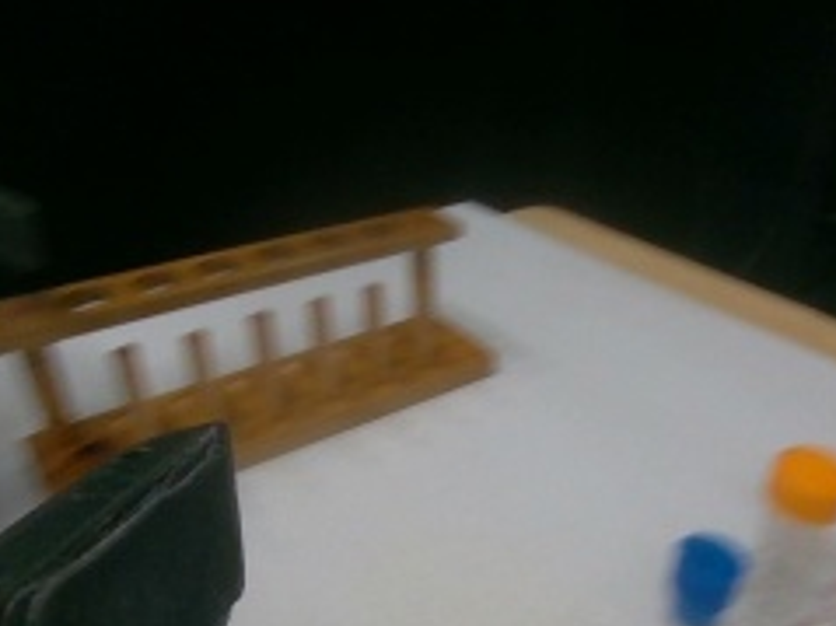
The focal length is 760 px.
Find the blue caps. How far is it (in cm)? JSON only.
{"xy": [704, 575], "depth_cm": 16.9}
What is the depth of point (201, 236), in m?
1.038
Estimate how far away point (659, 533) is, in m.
0.350
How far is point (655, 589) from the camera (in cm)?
32.1
